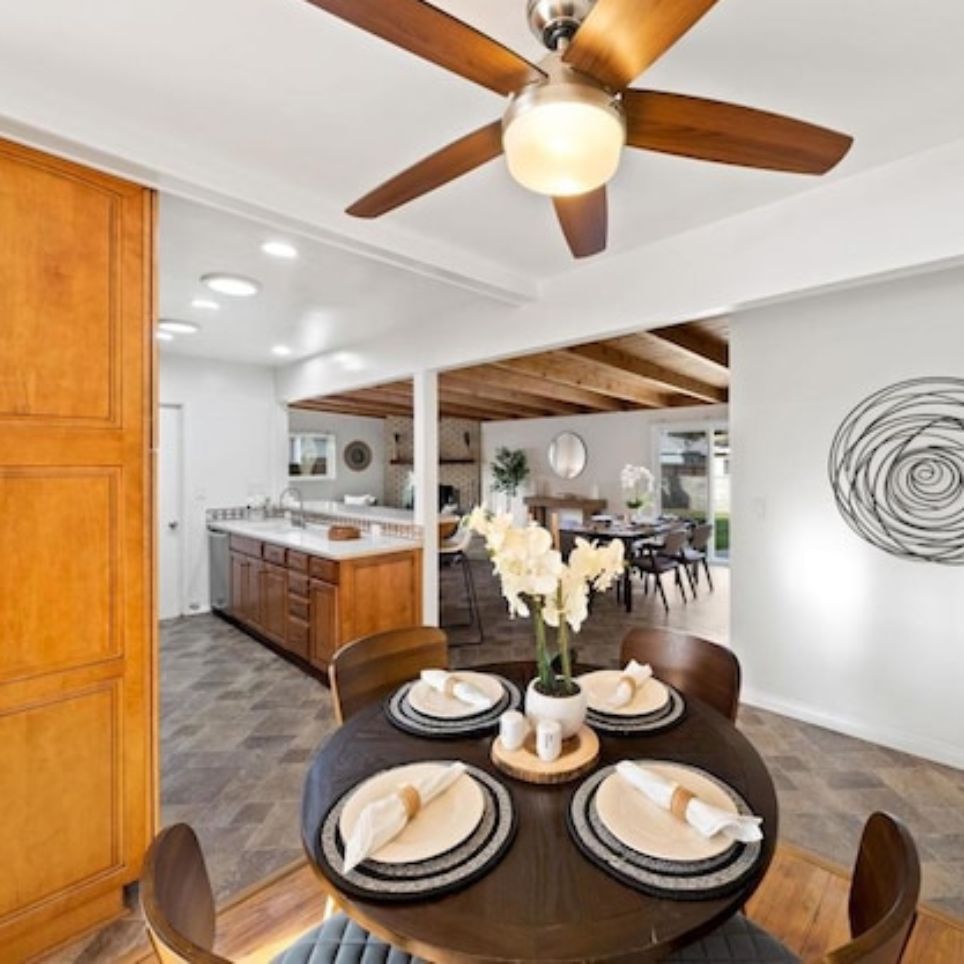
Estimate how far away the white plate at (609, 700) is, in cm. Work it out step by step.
Edges: (580, 686), (669, 695)
Real span ~ 26.2 cm
Apparent span = sqrt((669 - 580)**2 + (695 - 686)**2) = 89 px
Focal length ~ 550 px
Distance = focal length * real span / apparent span = 550 * 26.2 / 89 = 161.9 cm
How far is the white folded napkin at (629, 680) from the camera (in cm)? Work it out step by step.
Edges: (649, 665), (615, 704)
Real span ~ 15.4 cm
Apparent span = sqrt((649 - 615)**2 + (704 - 665)**2) = 52 px
Distance = focal length * real span / apparent span = 550 * 15.4 / 52 = 162.9 cm
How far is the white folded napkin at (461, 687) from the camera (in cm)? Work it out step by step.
Edges: (421, 671), (493, 705)
Real span ~ 22.9 cm
Apparent span = sqrt((493 - 421)**2 + (705 - 671)**2) = 80 px
Distance = focal length * real span / apparent span = 550 * 22.9 / 80 = 157.4 cm
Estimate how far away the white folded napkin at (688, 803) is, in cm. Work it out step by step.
Edges: (616, 772), (762, 839)
Real span ~ 30.4 cm
Apparent span = sqrt((762 - 616)**2 + (839 - 772)**2) = 161 px
Distance = focal length * real span / apparent span = 550 * 30.4 / 161 = 103.9 cm
